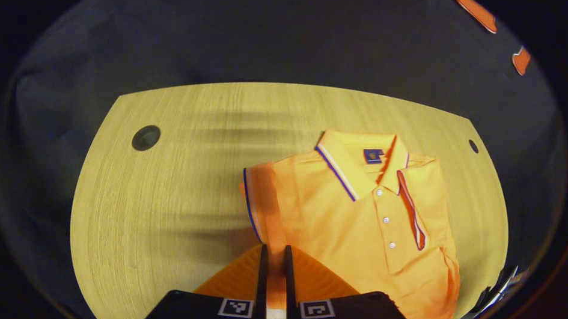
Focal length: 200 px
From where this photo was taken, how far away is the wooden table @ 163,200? 22.0 centimetres.
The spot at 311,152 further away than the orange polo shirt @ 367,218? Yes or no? Yes.
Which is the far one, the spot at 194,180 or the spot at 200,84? The spot at 200,84.
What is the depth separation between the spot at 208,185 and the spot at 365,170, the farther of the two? 4.3 centimetres.
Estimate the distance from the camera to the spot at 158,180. 23.3 centimetres.
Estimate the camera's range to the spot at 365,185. 26.9 centimetres.
